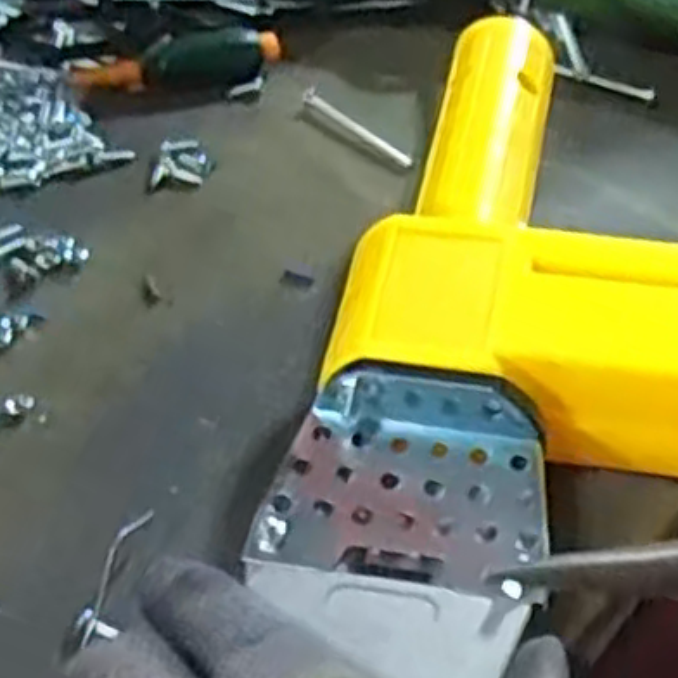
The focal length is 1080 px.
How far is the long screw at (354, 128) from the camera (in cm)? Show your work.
Endpoints: (302, 96), (408, 170)
True size ~ 4.8 cm
Size in pixels = sqrt((408 - 302)**2 + (170 - 96)**2) = 129 px
Depth = focal length * true size / size in pixels = 1080 * 4.8 / 129 = 40.2 cm
